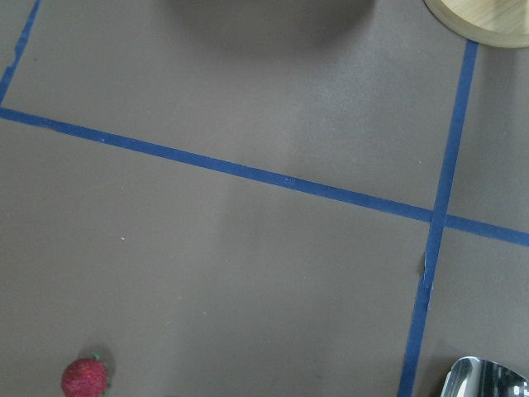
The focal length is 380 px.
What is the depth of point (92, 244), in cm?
31.8
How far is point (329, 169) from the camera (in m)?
0.32
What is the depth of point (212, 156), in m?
0.33
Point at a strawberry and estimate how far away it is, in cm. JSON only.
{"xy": [85, 378], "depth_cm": 27.6}
